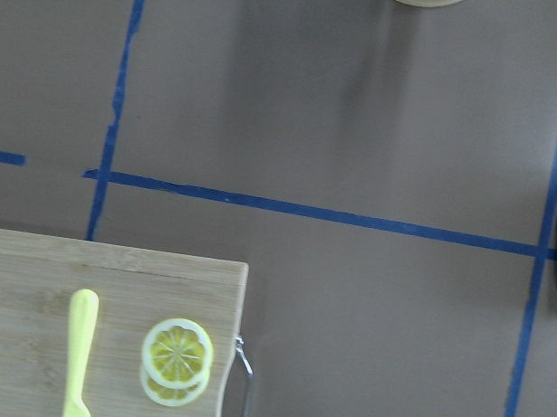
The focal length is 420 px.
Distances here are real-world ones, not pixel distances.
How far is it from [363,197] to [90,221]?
0.248 metres

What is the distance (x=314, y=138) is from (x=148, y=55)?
0.168m

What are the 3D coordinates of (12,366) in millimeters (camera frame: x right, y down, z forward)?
(-230, 137, 358)

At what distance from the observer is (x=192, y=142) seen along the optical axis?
1.240ft

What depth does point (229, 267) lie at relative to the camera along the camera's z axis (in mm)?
363

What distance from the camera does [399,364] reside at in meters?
0.379

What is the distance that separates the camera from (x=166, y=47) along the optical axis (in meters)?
0.378

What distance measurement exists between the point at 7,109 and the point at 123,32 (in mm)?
127

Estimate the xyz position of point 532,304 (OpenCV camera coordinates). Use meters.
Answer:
(0.230, 0.087, 0.381)

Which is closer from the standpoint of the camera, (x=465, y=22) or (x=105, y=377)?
(x=105, y=377)

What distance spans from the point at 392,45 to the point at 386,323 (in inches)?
9.93

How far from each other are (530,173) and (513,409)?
0.215 meters

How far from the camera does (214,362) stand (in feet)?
1.180

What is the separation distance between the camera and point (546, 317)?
38.1 centimetres

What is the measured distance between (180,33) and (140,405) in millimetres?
330

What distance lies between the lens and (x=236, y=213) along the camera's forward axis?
378 mm

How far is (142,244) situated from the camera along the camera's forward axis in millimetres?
377

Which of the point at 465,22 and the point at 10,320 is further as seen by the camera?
the point at 465,22

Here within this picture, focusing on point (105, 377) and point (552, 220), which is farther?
point (552, 220)

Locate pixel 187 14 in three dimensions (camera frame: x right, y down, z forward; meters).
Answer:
(-0.083, -0.177, 0.379)

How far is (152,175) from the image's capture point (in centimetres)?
37.8
